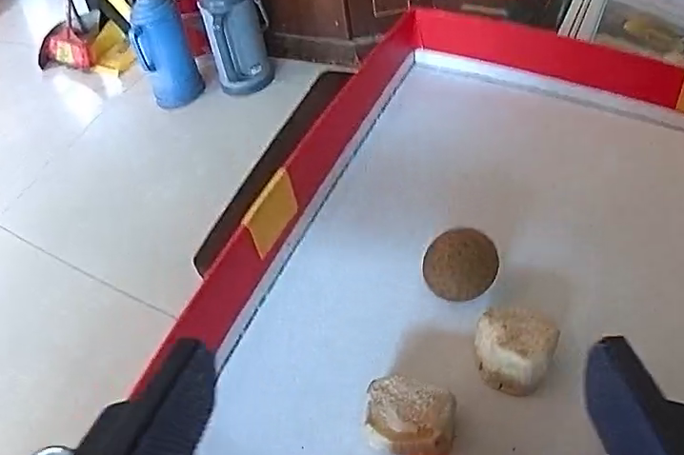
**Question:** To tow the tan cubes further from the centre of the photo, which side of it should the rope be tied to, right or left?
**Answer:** Right.

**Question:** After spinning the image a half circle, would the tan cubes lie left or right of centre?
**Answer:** Left.

